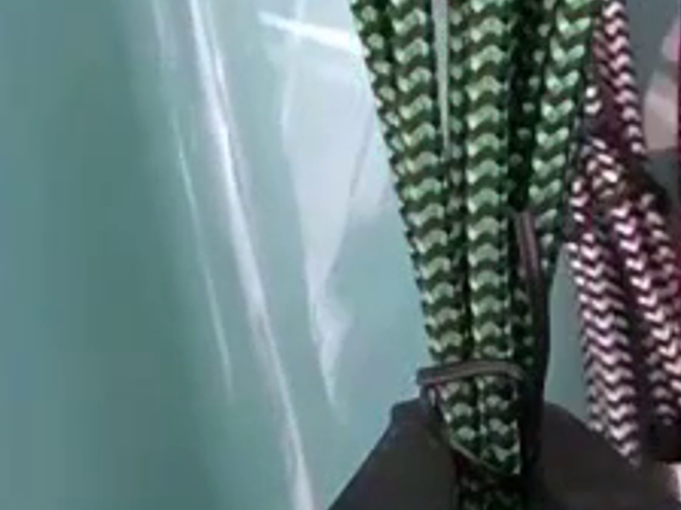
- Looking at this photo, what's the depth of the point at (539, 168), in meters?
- 0.085 m
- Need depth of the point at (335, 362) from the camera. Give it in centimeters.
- 16.7 cm
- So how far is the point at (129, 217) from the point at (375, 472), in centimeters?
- 9.1 cm
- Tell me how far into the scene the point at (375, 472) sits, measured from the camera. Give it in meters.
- 0.086 m
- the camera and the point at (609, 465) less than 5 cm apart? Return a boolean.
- false
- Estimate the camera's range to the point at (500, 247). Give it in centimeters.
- 8.6 cm
